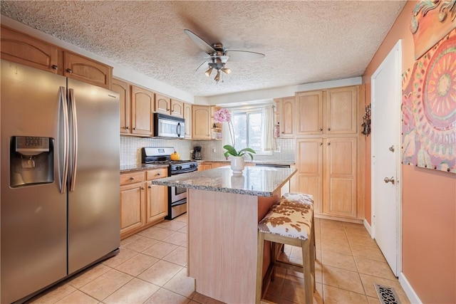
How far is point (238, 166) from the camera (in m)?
1.85
